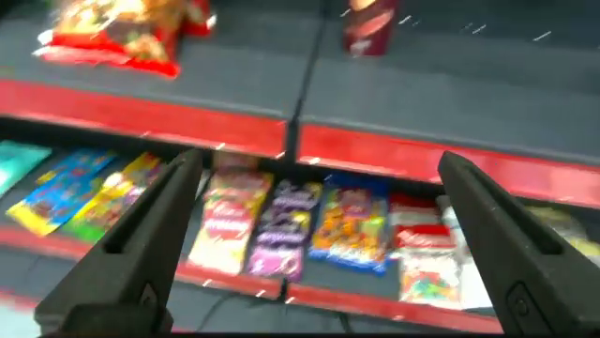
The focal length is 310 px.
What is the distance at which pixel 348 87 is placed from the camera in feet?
1.181

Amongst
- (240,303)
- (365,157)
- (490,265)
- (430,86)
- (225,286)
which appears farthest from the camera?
(240,303)

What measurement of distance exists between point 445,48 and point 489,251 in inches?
17.68

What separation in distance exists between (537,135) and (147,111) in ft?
1.369

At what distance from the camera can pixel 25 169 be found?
0.807m

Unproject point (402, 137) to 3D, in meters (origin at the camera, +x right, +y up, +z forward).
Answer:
(0.102, 0.039, 0.302)

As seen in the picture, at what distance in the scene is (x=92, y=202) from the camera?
732mm

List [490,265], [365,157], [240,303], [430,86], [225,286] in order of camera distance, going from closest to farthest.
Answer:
[490,265], [365,157], [430,86], [225,286], [240,303]

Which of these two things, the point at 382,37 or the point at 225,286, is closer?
the point at 382,37

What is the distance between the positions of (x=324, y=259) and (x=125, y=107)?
446 mm

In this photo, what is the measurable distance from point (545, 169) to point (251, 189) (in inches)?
21.03

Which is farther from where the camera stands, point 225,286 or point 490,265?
point 225,286

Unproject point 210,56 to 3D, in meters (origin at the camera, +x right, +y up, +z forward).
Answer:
(-0.116, 0.158, 0.399)

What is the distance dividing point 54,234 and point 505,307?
893 millimetres

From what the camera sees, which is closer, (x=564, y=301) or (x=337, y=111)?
(x=564, y=301)

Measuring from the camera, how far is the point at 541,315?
74 millimetres

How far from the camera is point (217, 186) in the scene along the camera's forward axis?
698 millimetres

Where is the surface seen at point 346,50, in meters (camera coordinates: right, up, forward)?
(0.066, 0.178, 0.428)

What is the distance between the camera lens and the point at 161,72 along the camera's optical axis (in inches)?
14.37

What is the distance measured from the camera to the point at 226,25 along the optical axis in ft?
1.547

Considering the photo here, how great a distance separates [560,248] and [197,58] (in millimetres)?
412

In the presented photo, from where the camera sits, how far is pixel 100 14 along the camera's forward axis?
1.181 ft

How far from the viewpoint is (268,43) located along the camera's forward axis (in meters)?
0.435
